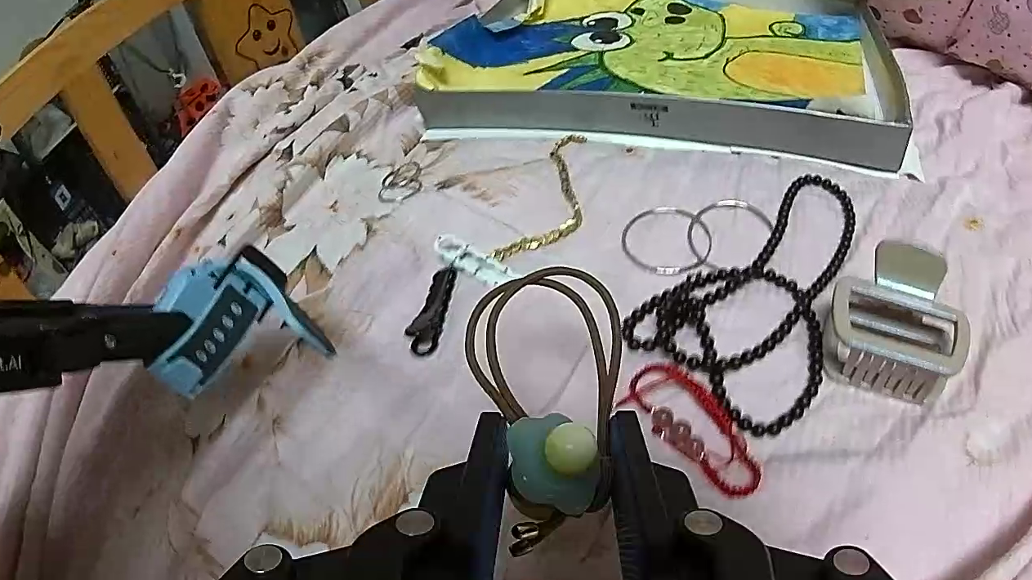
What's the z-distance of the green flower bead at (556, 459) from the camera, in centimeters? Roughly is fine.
11 cm
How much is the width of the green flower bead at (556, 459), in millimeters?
12 mm
